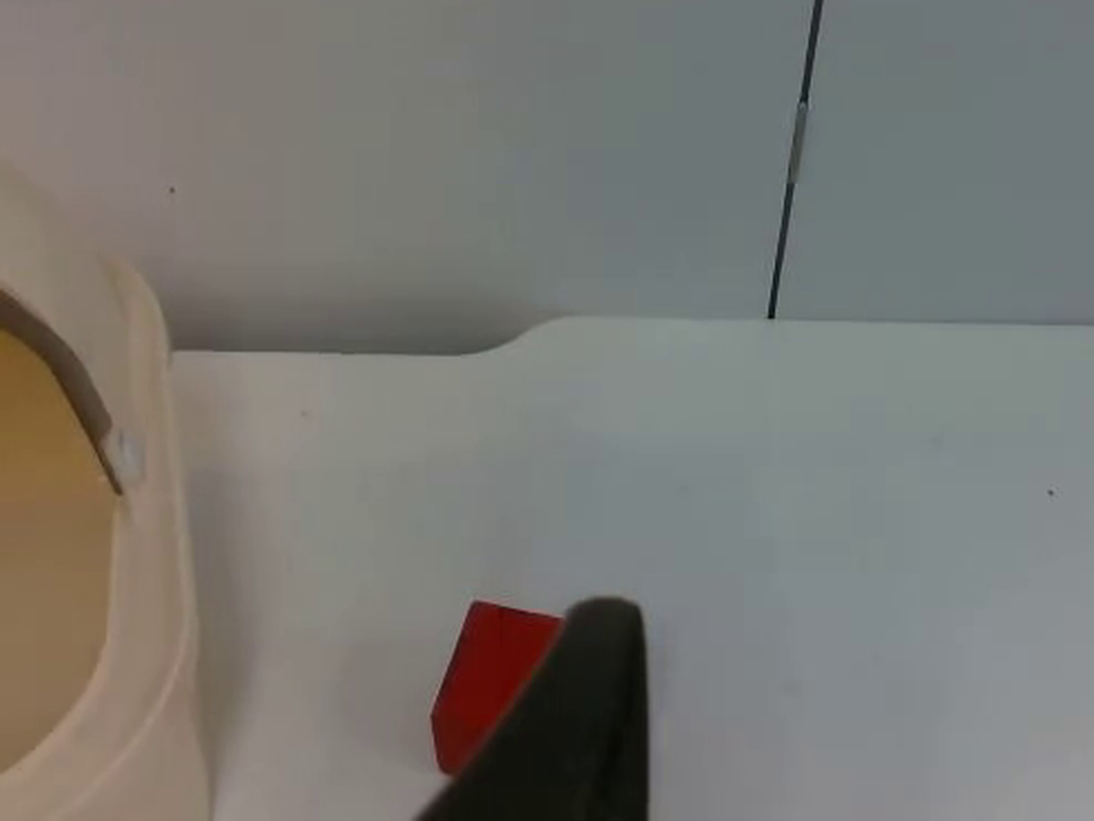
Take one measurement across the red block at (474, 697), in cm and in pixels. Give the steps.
Actual size ≈ 6.6 cm
Edges: (441, 765), (518, 611)
Size in pixels = √((518 - 441)² + (765 - 611)²) = 172 px
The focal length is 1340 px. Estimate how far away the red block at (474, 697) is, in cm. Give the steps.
Depth = focal length × actual size / size in pixels = 1340 × 6.6 / 172 = 51.4 cm
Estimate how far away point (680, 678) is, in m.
0.57
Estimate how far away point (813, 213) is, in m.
0.68
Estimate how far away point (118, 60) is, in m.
0.59
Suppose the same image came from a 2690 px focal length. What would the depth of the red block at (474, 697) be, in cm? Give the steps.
Depth = focal length × actual size / size in pixels = 2690 × 6.6 / 172 = 103.2 cm
